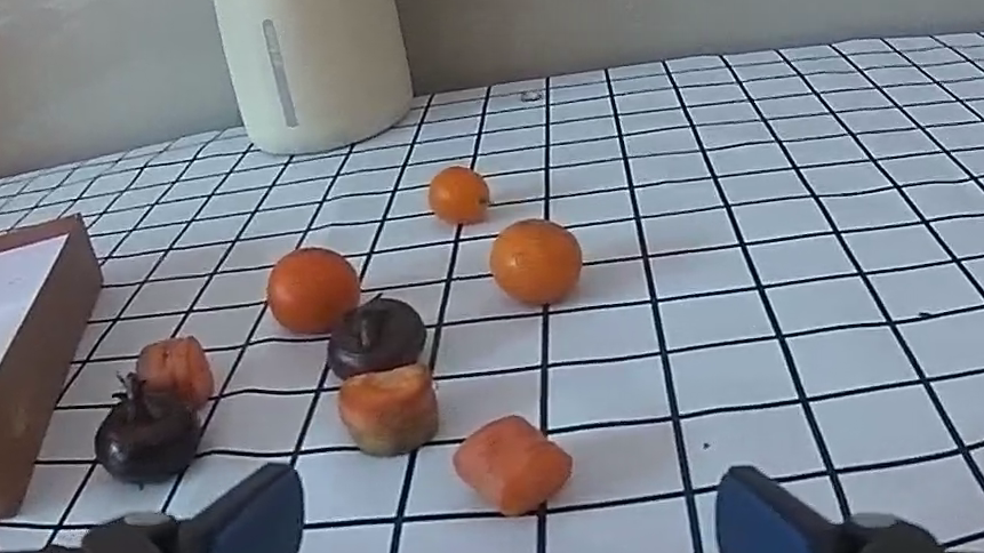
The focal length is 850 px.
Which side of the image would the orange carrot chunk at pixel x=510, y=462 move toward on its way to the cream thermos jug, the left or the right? Left.
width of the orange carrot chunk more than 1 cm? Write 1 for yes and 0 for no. 1
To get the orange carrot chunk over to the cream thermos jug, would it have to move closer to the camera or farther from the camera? Farther.
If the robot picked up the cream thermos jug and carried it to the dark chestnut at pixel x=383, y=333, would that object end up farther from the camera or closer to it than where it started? Closer.
